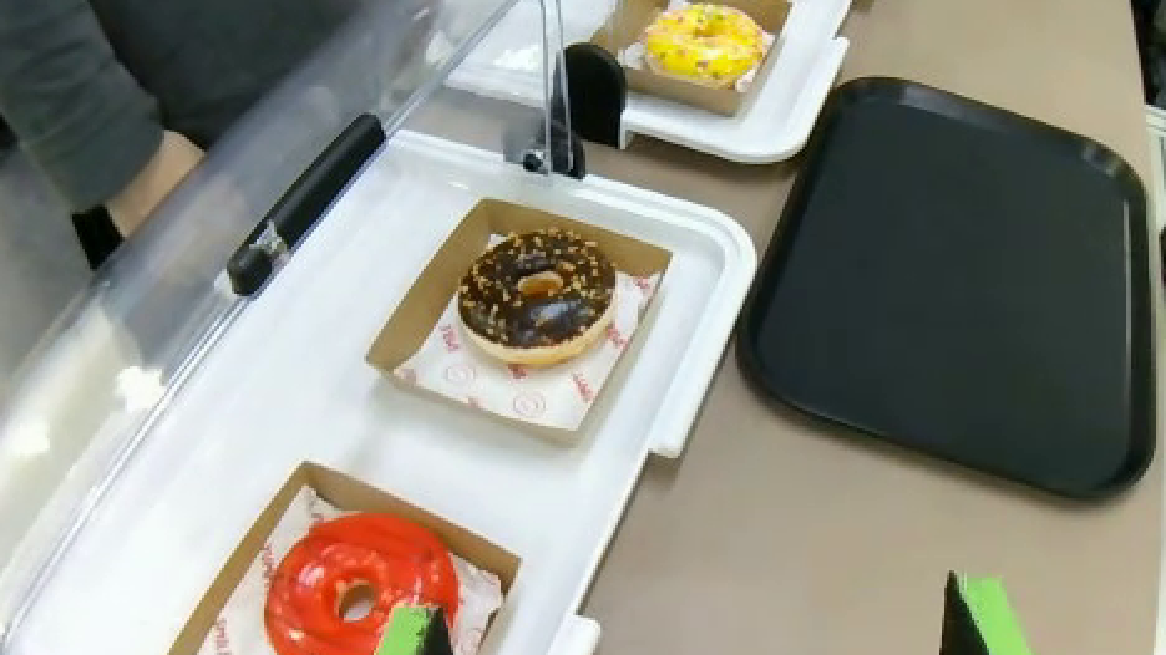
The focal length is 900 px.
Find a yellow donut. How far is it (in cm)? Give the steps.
Position in the image: (711, 43)
Edge pixels: (647, 28), (764, 57)
Size in the image = √((764 − 647)² + (57 − 28)²) = 121 px
True size ≈ 9.5 cm
Distance = focal length × true size ÷ size in the image = 900 × 9.5 ÷ 121 = 70.7 cm
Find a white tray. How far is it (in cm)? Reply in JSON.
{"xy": [285, 392], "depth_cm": 49.9}
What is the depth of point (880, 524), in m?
0.464
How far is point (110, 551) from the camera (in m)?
0.430
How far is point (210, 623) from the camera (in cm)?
39.9
